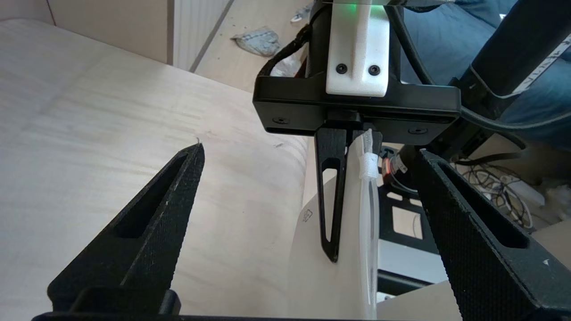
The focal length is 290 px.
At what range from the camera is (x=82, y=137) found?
0.255 m

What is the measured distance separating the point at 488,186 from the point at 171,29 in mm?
1766

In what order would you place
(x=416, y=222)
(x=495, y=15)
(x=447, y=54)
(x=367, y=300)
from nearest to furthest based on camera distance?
(x=367, y=300), (x=416, y=222), (x=447, y=54), (x=495, y=15)

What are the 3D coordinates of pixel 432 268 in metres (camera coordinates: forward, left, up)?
(0.465, -0.234, -0.167)

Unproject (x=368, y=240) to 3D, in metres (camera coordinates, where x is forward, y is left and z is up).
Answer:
(0.124, -0.035, -0.032)

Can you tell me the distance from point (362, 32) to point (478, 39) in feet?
4.788

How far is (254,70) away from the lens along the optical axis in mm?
1562

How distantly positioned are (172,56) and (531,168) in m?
2.077

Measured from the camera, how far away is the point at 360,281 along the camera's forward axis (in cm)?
11.9

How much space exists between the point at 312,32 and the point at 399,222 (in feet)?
1.380

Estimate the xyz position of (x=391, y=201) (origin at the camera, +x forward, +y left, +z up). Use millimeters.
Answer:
(530, -191, -66)

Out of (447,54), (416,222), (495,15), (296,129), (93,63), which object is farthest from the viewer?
(495,15)

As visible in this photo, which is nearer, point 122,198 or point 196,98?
point 122,198

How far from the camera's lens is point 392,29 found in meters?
0.159

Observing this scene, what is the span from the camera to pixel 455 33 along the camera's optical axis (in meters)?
1.222

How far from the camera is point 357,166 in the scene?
0.461 ft

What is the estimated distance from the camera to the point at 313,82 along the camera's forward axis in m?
0.154

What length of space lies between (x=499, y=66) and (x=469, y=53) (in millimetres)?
1076

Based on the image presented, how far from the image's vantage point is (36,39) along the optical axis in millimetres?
295

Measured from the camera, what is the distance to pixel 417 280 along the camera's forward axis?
44.5 centimetres

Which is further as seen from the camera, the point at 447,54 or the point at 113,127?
the point at 447,54

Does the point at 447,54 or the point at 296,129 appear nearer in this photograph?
the point at 296,129

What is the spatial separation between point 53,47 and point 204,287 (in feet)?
0.960
